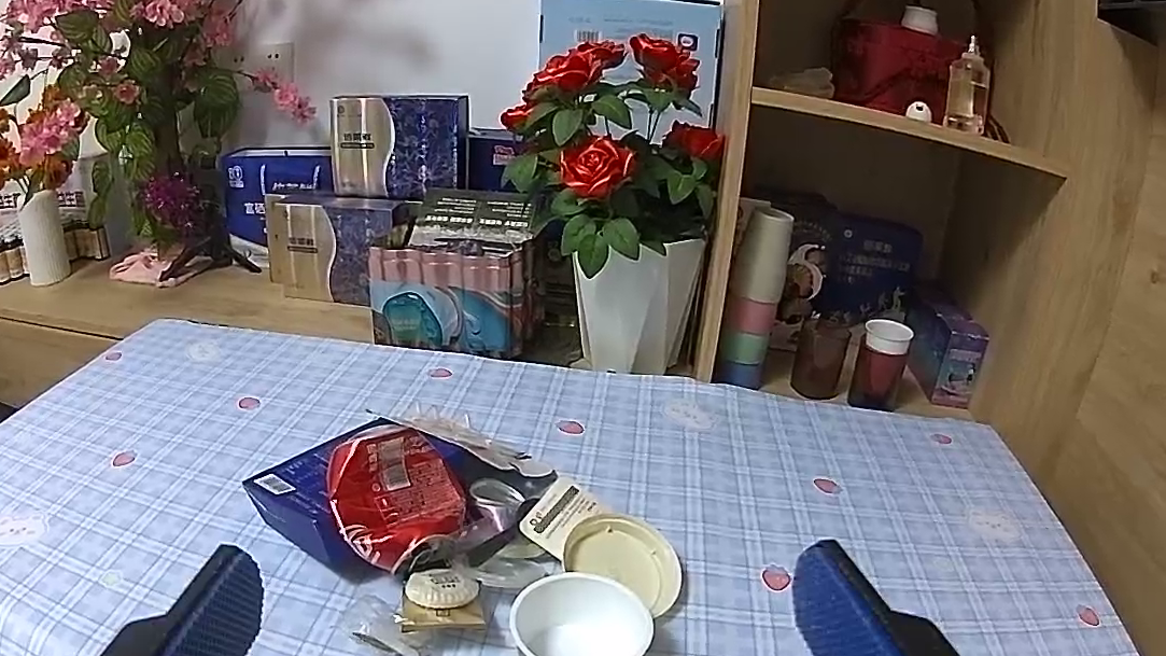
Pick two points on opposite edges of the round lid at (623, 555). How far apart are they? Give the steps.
Physical span ≈ 9.3 cm
Endpoints: (573, 529), (683, 587)
Span in pixels = √((683 - 573)² + (587 - 529)²) = 124 px
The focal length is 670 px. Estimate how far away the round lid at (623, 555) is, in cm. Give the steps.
Distance = focal length · physical span / span in pixels = 670 · 9.3 / 124 = 50.3 cm
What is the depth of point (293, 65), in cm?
110.3
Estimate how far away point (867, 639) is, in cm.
8.3
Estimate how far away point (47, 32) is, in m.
0.854
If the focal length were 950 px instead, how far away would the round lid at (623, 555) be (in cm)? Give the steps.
Distance = focal length · physical span / span in pixels = 950 · 9.3 / 124 = 71.2 cm
